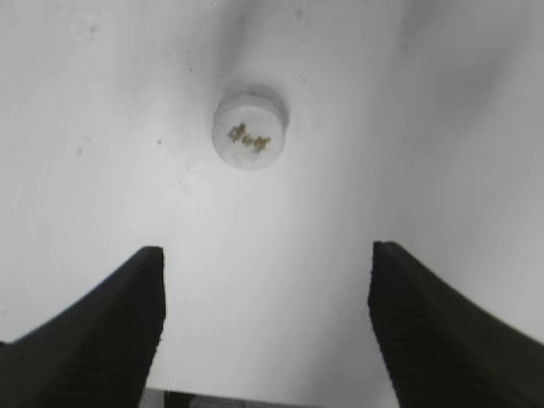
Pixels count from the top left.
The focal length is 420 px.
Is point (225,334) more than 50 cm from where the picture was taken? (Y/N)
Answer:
N
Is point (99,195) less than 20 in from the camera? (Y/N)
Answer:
Y
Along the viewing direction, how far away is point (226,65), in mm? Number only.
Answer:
163
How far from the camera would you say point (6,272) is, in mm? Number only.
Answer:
218
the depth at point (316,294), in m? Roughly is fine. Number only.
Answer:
0.23
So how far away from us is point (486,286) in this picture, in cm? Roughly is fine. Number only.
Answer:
22
